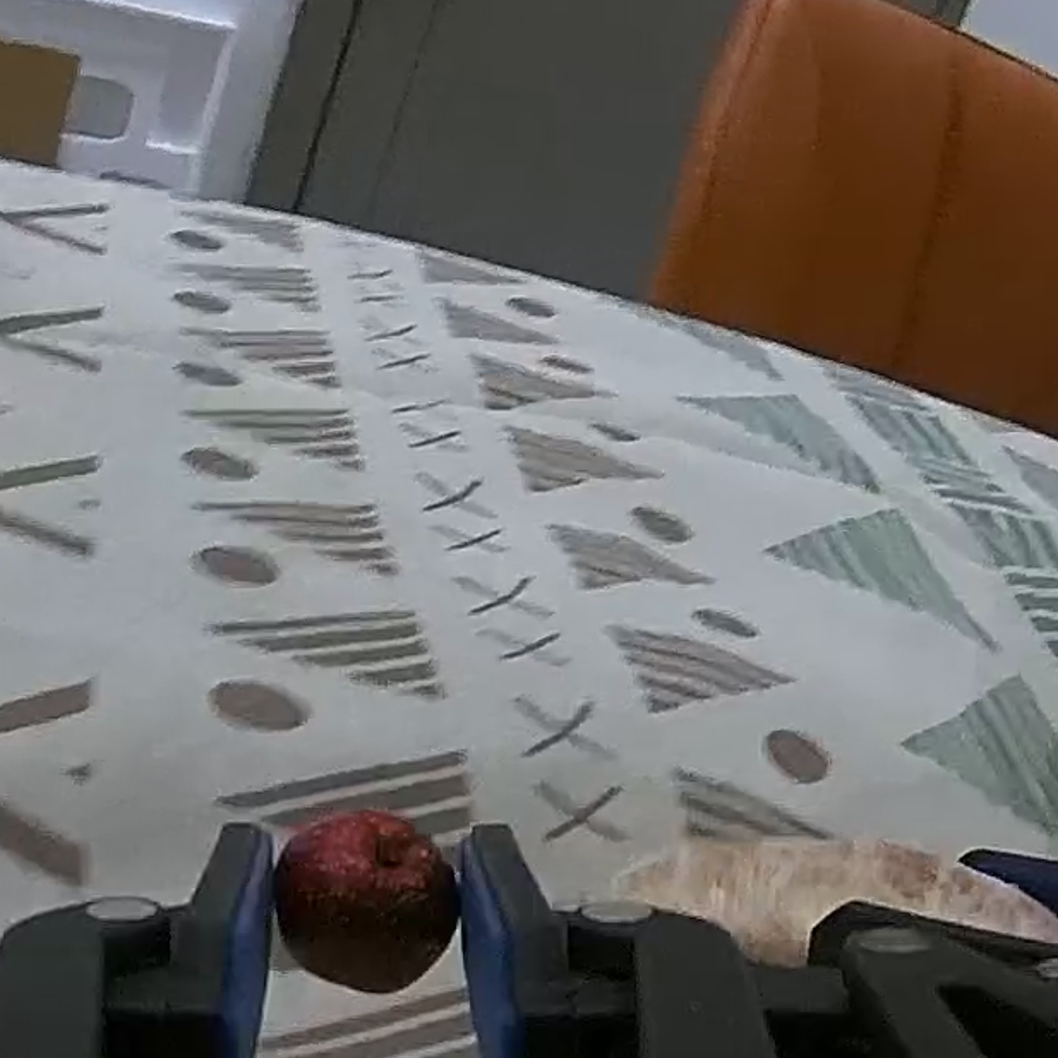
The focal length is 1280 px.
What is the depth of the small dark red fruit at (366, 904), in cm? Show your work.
Real span ≈ 2.0 cm
Edges: (366, 810), (366, 993)
Span in pixels = 993 - 810 = 183 px
Distance from the camera = focal length * real span / span in pixels = 1280 * 2.0 / 183 = 14.0 cm
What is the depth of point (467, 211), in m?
1.704
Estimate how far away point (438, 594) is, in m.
0.293
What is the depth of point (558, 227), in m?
1.727
